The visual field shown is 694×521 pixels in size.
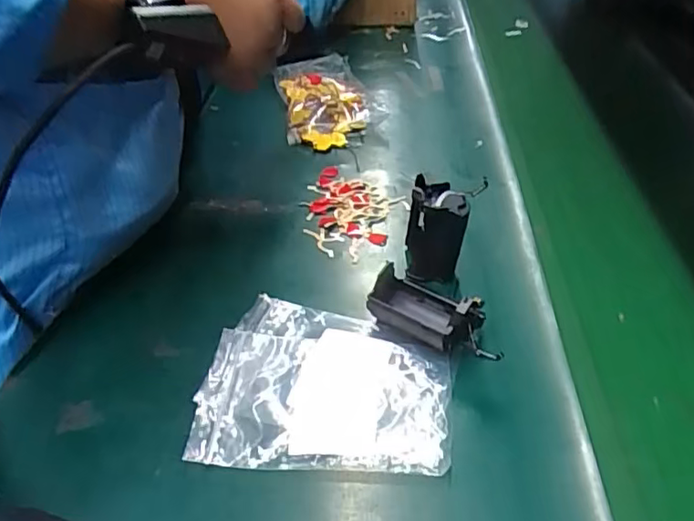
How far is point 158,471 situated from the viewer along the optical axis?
321 millimetres

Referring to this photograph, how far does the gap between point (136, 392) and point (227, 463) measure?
8.3 cm

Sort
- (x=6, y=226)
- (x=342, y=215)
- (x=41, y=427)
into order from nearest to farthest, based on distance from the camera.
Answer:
(x=41, y=427) → (x=6, y=226) → (x=342, y=215)

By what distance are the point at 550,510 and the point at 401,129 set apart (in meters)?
0.48

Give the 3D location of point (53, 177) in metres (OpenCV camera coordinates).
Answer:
(-0.191, -0.054, 0.389)

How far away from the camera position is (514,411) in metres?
0.35

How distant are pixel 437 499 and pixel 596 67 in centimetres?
124.4

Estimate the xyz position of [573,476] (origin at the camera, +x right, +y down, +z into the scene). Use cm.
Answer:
(12.5, 11.9, 31.3)

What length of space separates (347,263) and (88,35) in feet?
0.78

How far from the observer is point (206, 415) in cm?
33.9

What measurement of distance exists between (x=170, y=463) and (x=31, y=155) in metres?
0.21

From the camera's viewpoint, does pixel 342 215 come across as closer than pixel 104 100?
No

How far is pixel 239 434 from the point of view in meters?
0.33

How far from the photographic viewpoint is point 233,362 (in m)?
0.38

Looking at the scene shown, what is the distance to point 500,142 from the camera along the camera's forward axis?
0.60m

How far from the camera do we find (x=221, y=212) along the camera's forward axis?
53.3cm

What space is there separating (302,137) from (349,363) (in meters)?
0.33

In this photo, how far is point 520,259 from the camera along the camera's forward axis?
46.0 cm

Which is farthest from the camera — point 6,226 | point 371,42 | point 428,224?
point 371,42

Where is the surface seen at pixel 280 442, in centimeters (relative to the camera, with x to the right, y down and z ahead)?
(-3.8, 10.5, 33.4)

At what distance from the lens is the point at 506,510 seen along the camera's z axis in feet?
0.97

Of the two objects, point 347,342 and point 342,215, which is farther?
point 342,215

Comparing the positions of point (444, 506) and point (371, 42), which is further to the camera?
point (371, 42)
